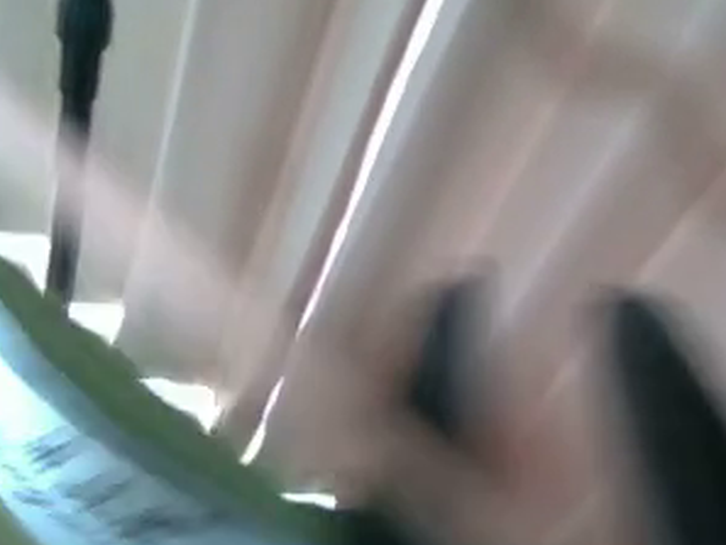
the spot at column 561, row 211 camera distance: 27.3 inches.
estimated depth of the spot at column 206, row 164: 34.3 inches.
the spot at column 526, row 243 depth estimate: 28.8 inches.
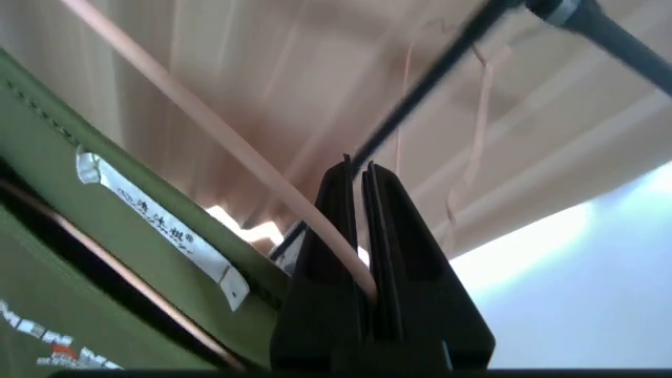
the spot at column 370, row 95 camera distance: 28.8 inches.
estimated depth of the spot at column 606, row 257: 33.9 inches.
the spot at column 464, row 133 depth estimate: 33.9 inches.
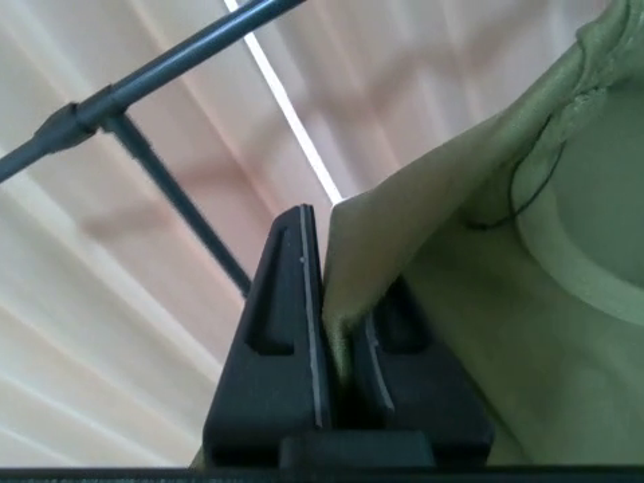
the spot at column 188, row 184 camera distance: 27.3 inches.
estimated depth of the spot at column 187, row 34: 22.4 inches.
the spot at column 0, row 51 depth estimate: 20.8 inches.
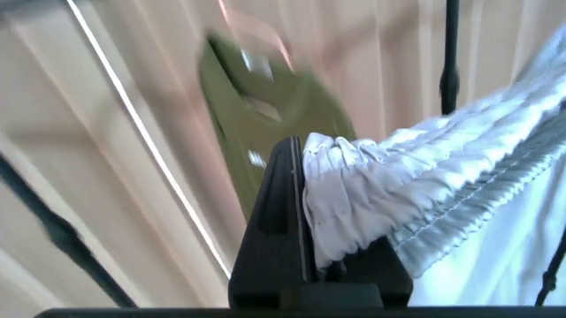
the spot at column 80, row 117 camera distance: 24.8 inches.
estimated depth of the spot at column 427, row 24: 30.4 inches.
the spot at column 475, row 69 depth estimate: 35.2 inches.
